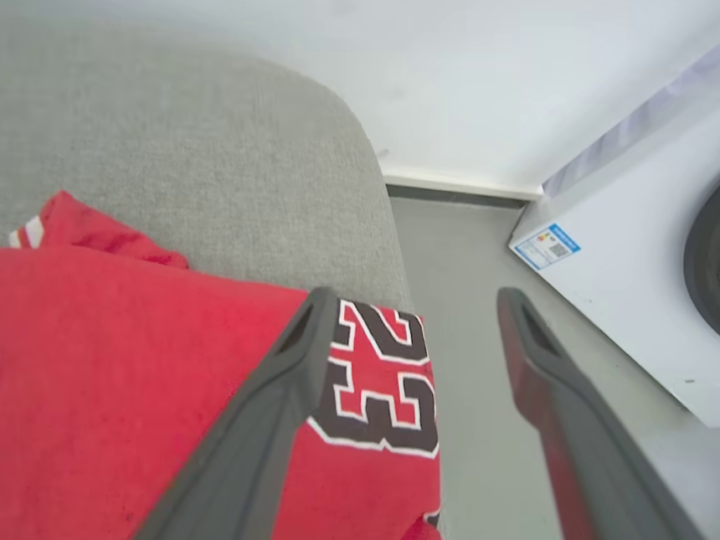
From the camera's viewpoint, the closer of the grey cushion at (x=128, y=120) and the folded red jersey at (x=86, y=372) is the folded red jersey.
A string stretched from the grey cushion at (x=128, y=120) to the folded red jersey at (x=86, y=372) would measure 145 mm.
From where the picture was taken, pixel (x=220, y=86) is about 274 mm away.
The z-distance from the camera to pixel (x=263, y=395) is 78 mm.
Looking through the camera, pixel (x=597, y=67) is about 494 mm away.
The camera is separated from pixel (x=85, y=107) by 229 mm.
